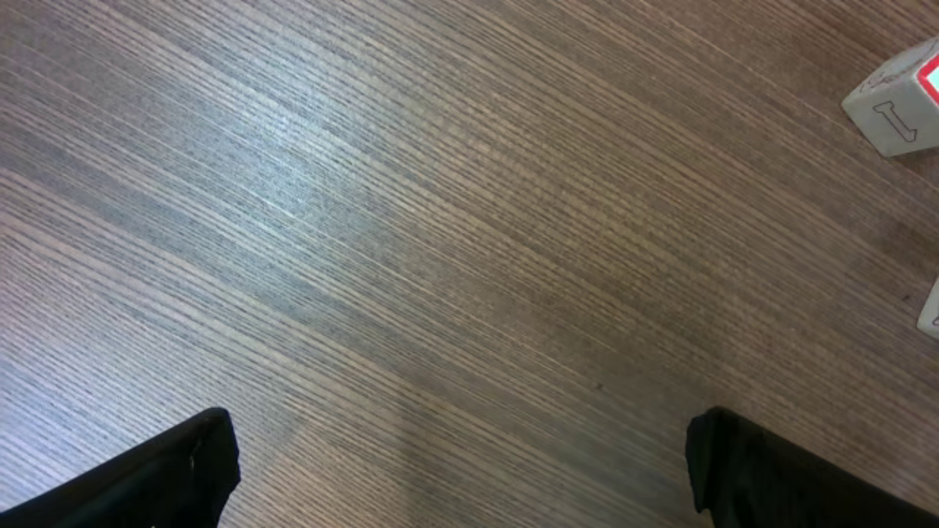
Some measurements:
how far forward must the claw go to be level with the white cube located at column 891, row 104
Looks like 11.4 cm.
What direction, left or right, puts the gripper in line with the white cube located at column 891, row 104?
I'm going with right.
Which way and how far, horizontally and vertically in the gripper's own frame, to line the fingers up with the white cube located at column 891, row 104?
Move the gripper 15.7 cm right and 4.9 cm up.
